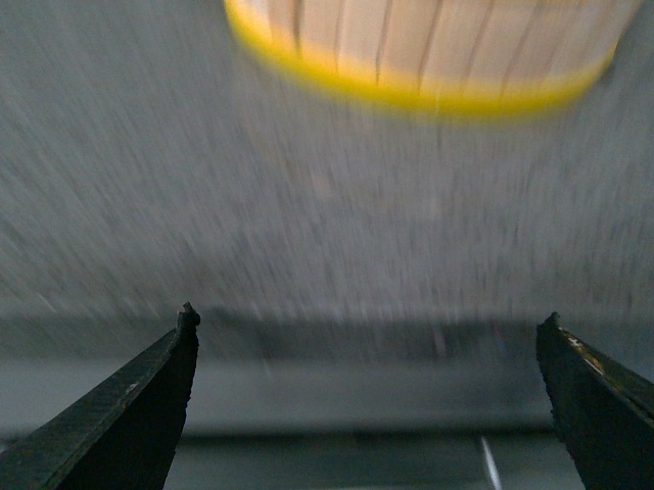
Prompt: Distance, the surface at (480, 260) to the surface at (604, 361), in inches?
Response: I'd say 1.7 inches.

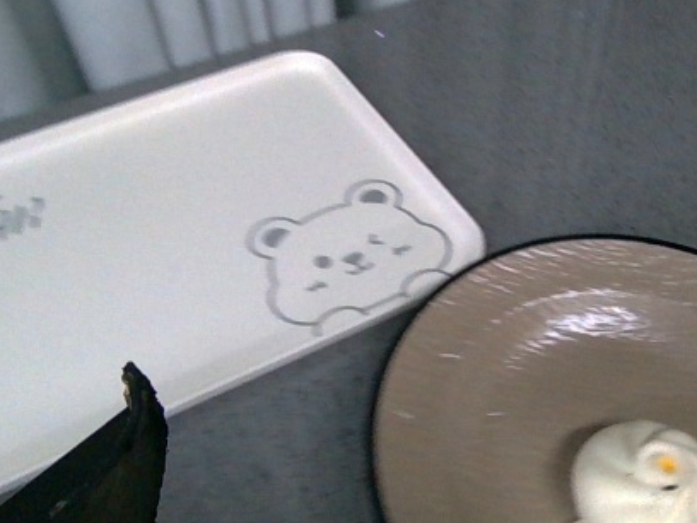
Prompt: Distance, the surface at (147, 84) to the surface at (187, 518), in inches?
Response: I'd say 14.7 inches.

